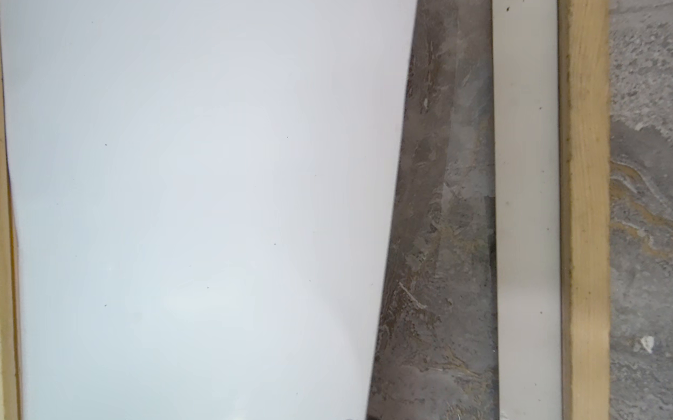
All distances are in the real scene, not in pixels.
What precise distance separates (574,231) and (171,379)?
0.665ft

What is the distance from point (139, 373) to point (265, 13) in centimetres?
18.6

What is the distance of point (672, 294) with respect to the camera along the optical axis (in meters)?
0.140

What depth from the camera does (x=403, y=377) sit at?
0.172 meters

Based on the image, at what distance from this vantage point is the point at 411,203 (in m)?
0.173

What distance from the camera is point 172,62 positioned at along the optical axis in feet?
0.621

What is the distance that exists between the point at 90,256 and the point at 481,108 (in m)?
0.218

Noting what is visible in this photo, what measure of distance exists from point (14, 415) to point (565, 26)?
34.7cm

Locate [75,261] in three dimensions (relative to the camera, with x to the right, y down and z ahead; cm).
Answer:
(-14.6, 2.8, 21.3)

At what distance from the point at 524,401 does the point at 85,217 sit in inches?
9.58

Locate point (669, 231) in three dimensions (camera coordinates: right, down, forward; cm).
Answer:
(13.9, 0.8, 14.2)

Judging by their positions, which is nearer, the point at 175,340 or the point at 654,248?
the point at 654,248

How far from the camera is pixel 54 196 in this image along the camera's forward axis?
0.217 m

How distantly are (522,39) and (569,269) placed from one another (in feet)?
0.318

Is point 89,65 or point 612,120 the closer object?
point 612,120

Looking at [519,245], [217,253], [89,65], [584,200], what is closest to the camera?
[584,200]

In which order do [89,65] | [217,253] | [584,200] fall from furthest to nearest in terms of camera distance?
[89,65] > [217,253] > [584,200]

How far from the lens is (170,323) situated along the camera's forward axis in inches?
7.52

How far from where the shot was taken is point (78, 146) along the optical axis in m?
0.212

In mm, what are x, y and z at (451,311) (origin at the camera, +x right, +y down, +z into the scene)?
(55, 46, 166)

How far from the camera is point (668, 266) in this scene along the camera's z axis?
0.141 metres

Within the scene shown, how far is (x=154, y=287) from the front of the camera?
194 mm

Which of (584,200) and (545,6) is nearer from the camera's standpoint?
(584,200)
